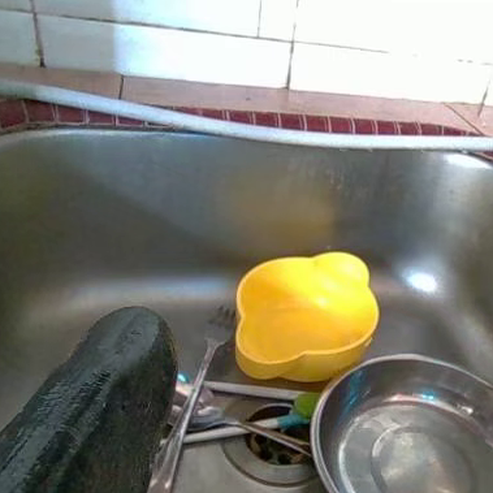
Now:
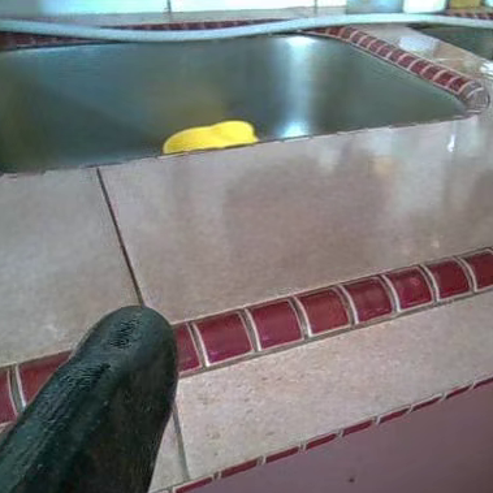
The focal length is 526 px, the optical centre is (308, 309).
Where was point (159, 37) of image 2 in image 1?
[266, 135]
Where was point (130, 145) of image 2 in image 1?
[196, 262]
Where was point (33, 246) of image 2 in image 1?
out of view
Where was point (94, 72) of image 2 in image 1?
[165, 168]
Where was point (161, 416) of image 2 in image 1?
on the gripper
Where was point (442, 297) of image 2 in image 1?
out of view
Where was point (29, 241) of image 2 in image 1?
out of view
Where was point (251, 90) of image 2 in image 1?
[376, 213]
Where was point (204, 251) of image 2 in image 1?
out of view
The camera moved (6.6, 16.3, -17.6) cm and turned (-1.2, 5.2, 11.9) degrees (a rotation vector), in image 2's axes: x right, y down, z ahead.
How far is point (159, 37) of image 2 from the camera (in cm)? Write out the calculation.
Match in image 1: (266, 135)
Lens distortion: small
Without the rotation = (266, 135) rotated by (1.2, -5.2, -11.9) degrees = (180, 138)
Parallax in y = 138 − 37 = 101 px
Pixels from centre = 138 − 309 = -171 px
Depth = (focal length × move down − pixels from centre × move ahead) ÷ parallax = (526 × 16.3 − (-171) × (-17.6)) ÷ 101 = (8573.8 − 3009.6) ÷ 101 = 5564.2 ÷ 101 = 55.1 cm
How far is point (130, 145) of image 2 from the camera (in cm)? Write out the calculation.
Match in image 1: (196, 262)
Lens distortion: small
Without the rotation = (196, 262) rotated by (1.2, -5.2, -11.9) degrees = (136, 279)
Parallax in y = 279 − 145 = 134 px
Pixels from centre = 279 − 309 = -30 px
Depth = (focal length × move down − pixels from centre × move ahead) ÷ parallax = (526 × 16.3 − (-30) × (-17.6)) ÷ 134 = (8573.8 − 528) ÷ 134 = 8045.8 ÷ 134 = 60.0 cm
